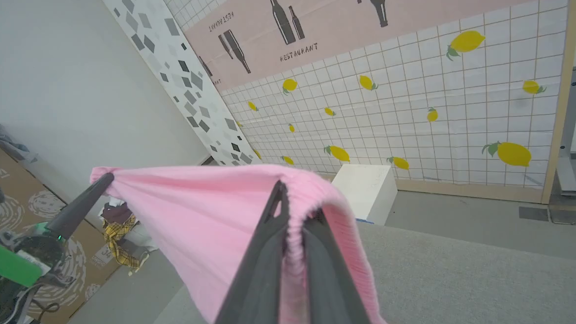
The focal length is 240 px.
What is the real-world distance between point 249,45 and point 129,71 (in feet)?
3.880

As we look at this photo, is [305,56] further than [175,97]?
No

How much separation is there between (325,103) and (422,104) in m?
0.343

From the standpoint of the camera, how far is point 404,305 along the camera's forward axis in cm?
37.6

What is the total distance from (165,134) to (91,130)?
0.484m

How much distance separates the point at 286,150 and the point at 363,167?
1.390 ft

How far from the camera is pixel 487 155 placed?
2.454 feet

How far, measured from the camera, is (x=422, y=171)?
3.024ft

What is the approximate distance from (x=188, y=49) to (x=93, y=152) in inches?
40.25

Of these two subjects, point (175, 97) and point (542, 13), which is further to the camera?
point (175, 97)

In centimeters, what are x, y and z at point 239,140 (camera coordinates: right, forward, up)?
(-29.6, 148.8, 12.9)

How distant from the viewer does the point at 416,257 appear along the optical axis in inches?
17.12

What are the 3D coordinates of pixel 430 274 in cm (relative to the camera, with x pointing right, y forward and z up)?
(23.6, 40.0, -18.7)

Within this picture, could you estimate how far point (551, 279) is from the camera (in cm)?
32.4

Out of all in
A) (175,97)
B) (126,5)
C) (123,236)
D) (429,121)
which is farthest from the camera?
(175,97)

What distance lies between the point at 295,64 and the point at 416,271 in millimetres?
782

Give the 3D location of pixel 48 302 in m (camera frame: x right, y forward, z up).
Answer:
(-1.365, 1.290, -0.802)

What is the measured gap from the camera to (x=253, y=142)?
1423 millimetres

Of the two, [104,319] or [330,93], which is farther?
[104,319]

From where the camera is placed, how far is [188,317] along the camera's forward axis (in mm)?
546

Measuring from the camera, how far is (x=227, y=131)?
149.7cm

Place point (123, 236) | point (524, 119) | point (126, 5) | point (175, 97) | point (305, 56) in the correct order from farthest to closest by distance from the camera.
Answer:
point (175, 97) → point (123, 236) → point (126, 5) → point (305, 56) → point (524, 119)

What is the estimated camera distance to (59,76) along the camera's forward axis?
1.411 meters
